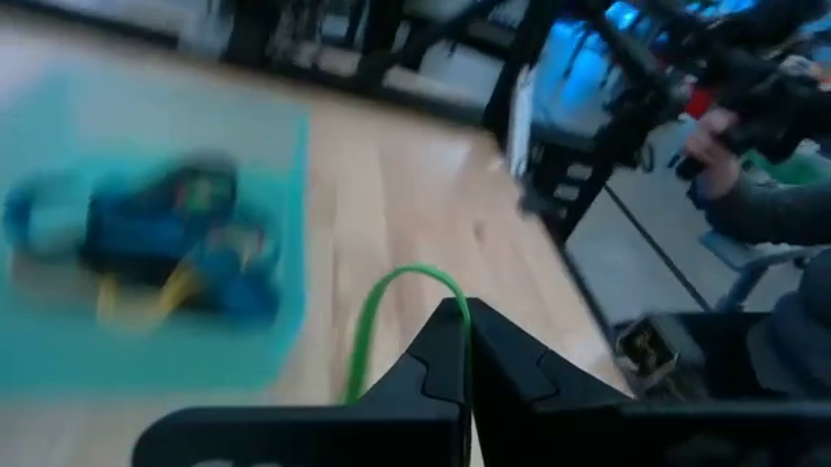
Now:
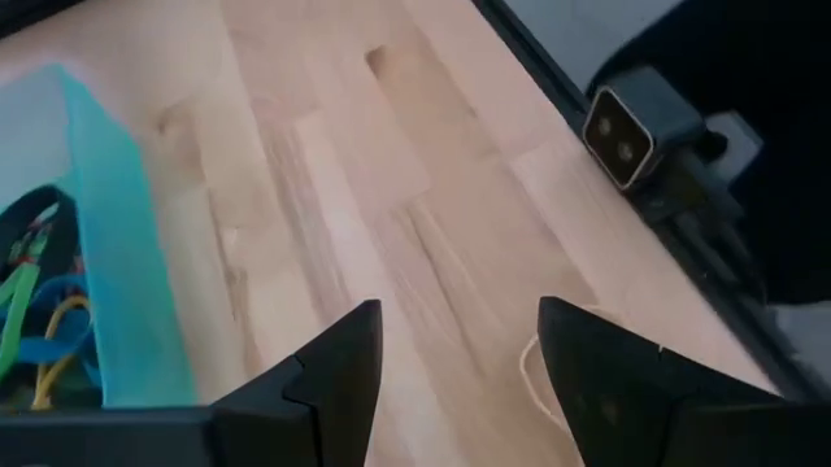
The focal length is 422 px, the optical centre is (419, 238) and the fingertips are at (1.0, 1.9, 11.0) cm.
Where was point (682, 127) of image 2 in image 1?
[694, 357]
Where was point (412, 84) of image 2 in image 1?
[501, 258]
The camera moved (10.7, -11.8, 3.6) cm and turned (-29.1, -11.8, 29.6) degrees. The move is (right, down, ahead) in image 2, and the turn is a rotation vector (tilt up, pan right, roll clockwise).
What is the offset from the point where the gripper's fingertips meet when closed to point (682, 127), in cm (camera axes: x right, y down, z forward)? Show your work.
Match in image 1: (694, 357)
Lens distortion: small
Corrected for the turn = (694, 357) rotated by (29.1, 11.8, -29.6) degrees = (838, -77)
Parallax in y = -77 - 127 = -204 px
Pixels from centre = -77 - 238 = -315 px
Depth = (focal length * move down - pixels from centre * move ahead) / parallax = (422 * (-11.8) - (-315) * 3.6) / (-204) = (-4979.6 - (-1134)) / (-204) = -3845.6 / (-204) = 18.9 cm
Right of the camera = (x - centre x) * depth / focal length = (682 - 419) * 18.9 / 422 = 11.8 cm
Down from the camera = (y - centre y) * depth / focal length = (127 - 238) * 18.9 / 422 = -5.0 cm
From the fingertips = (right, down, depth) - fingertips = (11.8, -5.0, 18.9) - (1.0, 1.9, 11.0) = (10.8, -6.9, 7.9) cm
Would the fingertips close on that exact spot? no
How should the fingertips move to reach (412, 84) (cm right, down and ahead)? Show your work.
Match in image 1: (501, 258)
Lens distortion: small
Corrected for the turn = (501, 258) rotated by (29.1, 11.8, -29.6) degrees = (549, -51)
Parallax in x = 549 - 412 = 137 px
Pixels from centre = 549 - 419 = 130 px
Depth = (focal length * move right - pixels from centre * move ahead) / parallax = (422 * 10.7 - 130 * 3.6) / 137 = (4515.4 - 468) / 137 = 4047.4 / 137 = 29.5 cm
Right of the camera = (x - centre x) * depth / focal length = (412 - 419) * 29.5 / 422 = -0.5 cm
Down from the camera = (y - centre y) * depth / focal length = (84 - 238) * 29.5 / 422 = -10.8 cm
From the fingertips = (right, down, depth) - fingertips = (-0.5, -10.8, 29.5) - (1.0, 1.9, 11.0) = (-1.5, -12.7, 18.5) cm
Would the fingertips close on that exact spot? no
